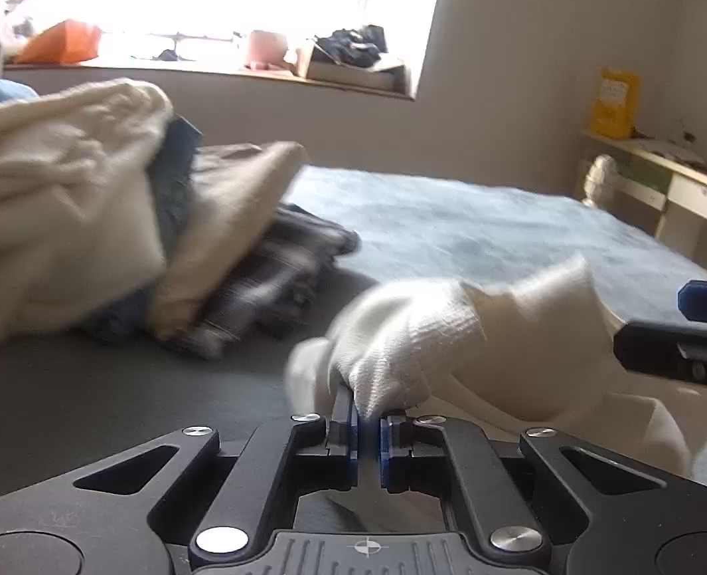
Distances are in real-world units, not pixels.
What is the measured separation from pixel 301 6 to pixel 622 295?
74.48 inches

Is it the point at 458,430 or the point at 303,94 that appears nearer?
the point at 458,430

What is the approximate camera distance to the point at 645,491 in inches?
2.56

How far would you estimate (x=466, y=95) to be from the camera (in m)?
1.57

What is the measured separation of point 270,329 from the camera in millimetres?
402

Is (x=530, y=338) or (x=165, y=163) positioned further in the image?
(x=165, y=163)

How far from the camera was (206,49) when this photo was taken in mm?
1860

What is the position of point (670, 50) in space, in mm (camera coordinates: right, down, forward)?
(1314, -982, 1565)

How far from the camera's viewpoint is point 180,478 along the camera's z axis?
0.07m

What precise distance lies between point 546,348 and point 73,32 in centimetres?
167.1

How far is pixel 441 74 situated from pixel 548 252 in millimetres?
1047

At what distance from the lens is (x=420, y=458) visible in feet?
0.32

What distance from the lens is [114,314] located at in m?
0.34

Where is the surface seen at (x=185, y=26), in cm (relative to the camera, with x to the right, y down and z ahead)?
(-73.3, -111.2, 182.2)

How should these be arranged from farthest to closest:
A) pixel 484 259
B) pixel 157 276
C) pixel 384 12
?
pixel 384 12 > pixel 484 259 > pixel 157 276

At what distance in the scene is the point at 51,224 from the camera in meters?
0.29

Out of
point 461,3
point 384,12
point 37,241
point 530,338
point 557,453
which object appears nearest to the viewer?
point 557,453

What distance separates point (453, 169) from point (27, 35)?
1.61m

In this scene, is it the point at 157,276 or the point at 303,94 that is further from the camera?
the point at 303,94

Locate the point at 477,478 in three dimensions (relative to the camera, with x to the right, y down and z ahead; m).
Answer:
(0.020, 0.032, 0.076)

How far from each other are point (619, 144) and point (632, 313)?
1.19m

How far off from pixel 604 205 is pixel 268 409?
1.16 metres

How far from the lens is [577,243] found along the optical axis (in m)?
0.79
